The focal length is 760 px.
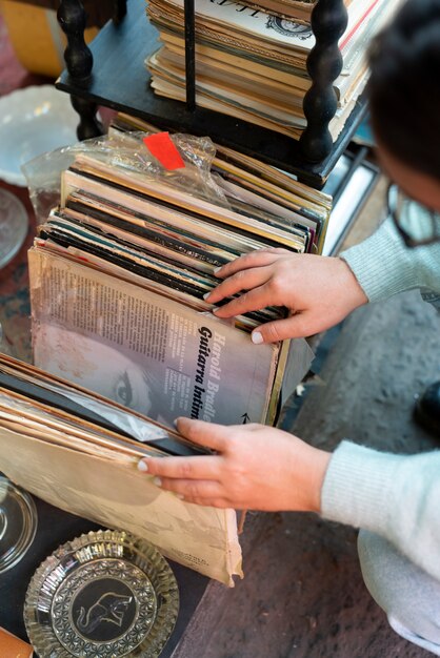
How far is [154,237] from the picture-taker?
1.03 meters

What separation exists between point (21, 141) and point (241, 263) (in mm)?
971

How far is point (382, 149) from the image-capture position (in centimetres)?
67

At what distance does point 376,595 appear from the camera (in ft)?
3.17

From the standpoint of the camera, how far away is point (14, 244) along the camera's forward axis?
5.33 ft

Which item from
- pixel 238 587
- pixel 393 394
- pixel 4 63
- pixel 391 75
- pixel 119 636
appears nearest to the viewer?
pixel 391 75

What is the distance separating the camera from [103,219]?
1.05 meters

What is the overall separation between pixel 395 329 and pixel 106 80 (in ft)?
2.57

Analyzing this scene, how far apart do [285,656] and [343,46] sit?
90 centimetres

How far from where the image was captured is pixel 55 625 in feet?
3.08

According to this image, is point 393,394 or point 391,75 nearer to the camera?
point 391,75

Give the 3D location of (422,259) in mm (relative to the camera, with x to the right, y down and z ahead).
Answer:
(283, -98, 1059)

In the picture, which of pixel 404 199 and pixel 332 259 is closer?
pixel 404 199

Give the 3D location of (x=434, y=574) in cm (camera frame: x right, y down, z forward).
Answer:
(23, 27, 83)

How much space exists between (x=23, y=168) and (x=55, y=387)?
55 centimetres

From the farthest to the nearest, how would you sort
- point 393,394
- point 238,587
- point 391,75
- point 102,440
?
point 393,394, point 238,587, point 102,440, point 391,75

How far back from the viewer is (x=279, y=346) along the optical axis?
3.22 ft

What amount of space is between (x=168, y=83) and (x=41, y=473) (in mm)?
588

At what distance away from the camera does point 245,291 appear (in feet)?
3.28

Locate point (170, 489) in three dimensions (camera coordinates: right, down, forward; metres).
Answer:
(-0.05, 0.17, 0.81)

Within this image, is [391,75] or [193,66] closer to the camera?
[391,75]

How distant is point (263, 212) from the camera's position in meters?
1.07

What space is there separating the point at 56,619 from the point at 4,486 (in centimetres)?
22
